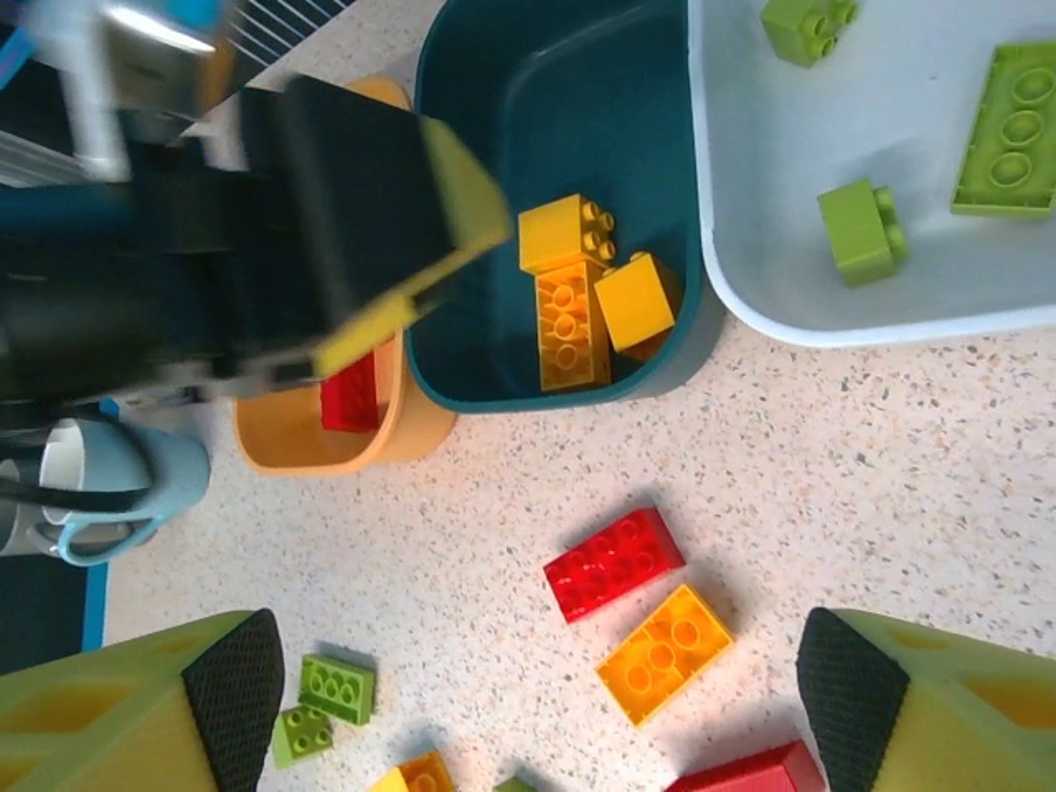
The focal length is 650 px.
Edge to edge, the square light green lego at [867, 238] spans 25 millimeters.
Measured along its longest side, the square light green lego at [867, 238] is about 39 millimeters.
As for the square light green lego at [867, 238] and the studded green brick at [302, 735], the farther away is the studded green brick.
